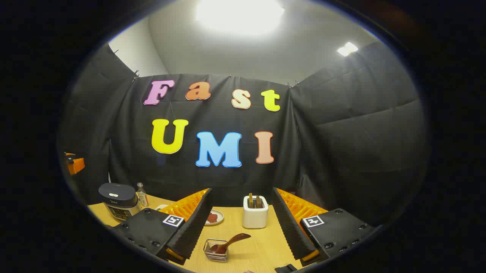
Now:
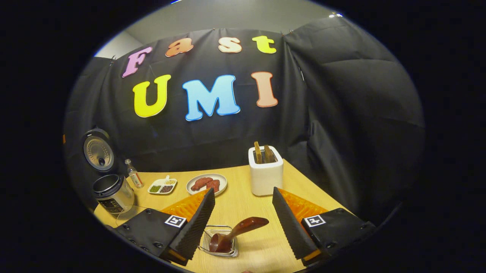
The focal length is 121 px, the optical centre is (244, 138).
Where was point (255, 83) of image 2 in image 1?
[257, 142]
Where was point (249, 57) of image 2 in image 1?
[256, 114]
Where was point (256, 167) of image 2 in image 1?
[248, 210]
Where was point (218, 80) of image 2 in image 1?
[227, 136]
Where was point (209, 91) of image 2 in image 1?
[218, 145]
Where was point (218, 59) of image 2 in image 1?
[229, 112]
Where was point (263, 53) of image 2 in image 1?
[268, 111]
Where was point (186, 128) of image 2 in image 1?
[194, 170]
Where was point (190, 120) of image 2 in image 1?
[198, 166]
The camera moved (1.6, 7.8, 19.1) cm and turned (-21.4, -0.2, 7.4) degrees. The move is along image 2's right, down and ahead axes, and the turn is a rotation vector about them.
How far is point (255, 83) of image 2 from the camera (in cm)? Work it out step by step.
In image 1: (257, 142)
Lens distortion: too large to triangulate
Estimated depth ≈ 77.5 cm
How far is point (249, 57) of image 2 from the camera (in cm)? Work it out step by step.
In image 1: (256, 114)
Lens distortion: too large to triangulate
Estimated depth ≈ 72.9 cm
